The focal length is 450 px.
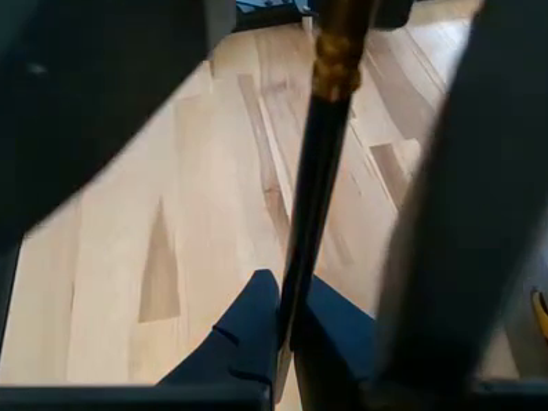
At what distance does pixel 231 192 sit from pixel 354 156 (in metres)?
0.115

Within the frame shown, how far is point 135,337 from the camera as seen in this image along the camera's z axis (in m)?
0.313

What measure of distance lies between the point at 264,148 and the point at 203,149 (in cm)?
5.8

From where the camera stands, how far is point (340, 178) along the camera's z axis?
0.393m

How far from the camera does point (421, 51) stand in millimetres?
495

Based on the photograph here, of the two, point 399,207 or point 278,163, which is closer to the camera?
point 399,207

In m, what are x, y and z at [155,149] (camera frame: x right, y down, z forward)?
(-0.115, -0.054, 0.426)

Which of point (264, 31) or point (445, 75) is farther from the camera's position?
point (264, 31)

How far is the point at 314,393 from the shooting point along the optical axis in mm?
77

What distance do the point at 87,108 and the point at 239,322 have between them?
0.148ft

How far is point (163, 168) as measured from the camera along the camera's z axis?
41.1cm

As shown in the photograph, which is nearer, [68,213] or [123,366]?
[123,366]

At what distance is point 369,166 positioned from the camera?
400 mm

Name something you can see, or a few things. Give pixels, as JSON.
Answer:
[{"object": "thin paintbrush", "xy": [308, 196]}]

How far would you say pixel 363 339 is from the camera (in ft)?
0.230

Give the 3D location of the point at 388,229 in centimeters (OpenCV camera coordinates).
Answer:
(8.9, 1.9, 35.8)

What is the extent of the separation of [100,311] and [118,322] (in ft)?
0.059

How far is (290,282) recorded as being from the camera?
3.26 inches
